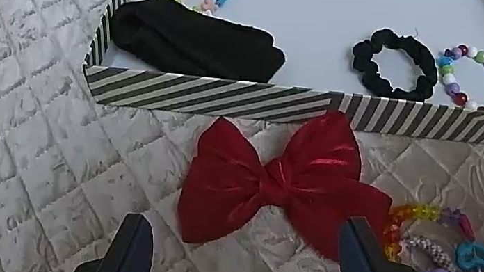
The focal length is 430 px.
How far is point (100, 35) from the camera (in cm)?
26.0
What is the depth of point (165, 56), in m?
0.267
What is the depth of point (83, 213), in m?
0.223
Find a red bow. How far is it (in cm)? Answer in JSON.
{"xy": [282, 180], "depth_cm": 22.2}
